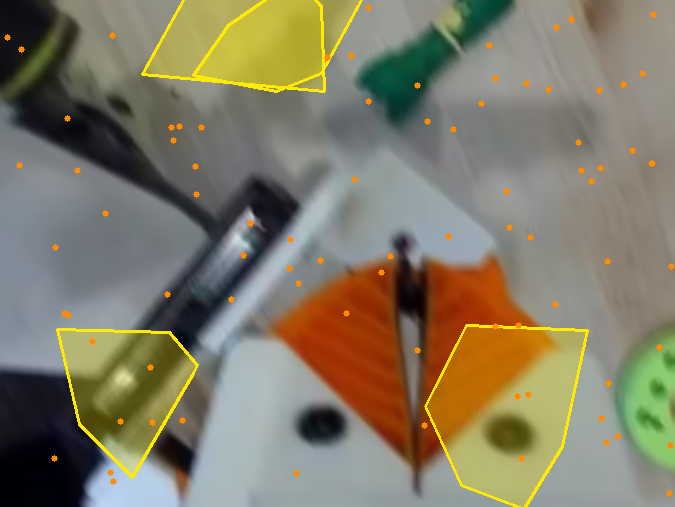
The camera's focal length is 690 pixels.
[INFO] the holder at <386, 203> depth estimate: 23.1 cm
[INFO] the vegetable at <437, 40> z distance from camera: 36.9 cm
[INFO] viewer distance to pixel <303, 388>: 13.3 cm
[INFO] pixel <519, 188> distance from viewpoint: 39.9 cm
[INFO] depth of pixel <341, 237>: 23.3 cm
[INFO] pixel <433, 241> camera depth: 23.3 cm
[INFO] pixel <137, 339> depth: 21.9 cm
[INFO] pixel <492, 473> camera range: 11.0 cm
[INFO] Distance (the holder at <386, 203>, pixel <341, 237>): 1.9 cm
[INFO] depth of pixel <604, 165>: 39.2 cm
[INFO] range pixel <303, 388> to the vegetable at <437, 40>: 28.2 cm
